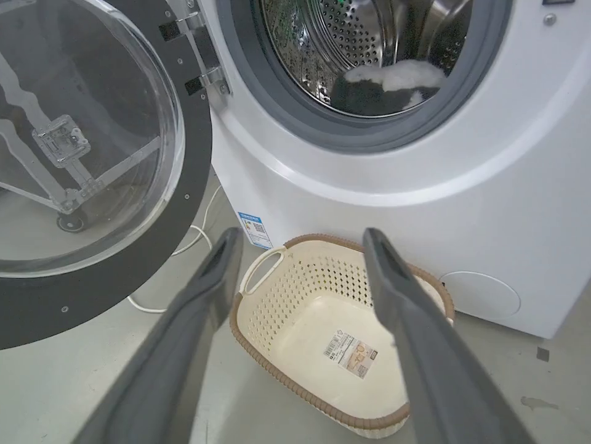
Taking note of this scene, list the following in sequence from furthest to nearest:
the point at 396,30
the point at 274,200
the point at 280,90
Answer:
the point at 396,30
the point at 274,200
the point at 280,90

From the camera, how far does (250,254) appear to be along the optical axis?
77.5 cm

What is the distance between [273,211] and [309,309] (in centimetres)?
21.3

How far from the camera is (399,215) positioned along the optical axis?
17.22 inches

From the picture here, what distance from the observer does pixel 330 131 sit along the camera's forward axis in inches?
17.35

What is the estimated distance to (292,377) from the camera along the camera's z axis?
52.1 centimetres

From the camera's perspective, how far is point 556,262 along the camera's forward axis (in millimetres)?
354

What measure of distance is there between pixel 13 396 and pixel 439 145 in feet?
3.189

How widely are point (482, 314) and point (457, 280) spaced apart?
82mm

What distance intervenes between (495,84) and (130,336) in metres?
0.801

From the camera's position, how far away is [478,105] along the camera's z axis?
30.9 centimetres

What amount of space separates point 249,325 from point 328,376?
0.159m

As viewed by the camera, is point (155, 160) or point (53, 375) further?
point (53, 375)

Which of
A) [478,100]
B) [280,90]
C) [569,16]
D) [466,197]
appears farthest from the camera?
[280,90]

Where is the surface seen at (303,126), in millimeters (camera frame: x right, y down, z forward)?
(12, -144, 453)

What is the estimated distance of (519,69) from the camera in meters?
0.269

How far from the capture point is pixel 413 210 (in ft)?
1.374

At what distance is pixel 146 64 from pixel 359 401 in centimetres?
57.4

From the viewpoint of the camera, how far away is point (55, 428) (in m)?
0.557

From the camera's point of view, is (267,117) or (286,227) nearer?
(267,117)

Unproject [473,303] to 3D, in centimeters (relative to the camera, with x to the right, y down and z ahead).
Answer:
(28.2, 12.9, 47.5)

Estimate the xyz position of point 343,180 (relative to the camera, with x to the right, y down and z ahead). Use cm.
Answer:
(7.6, -6.5, 47.6)
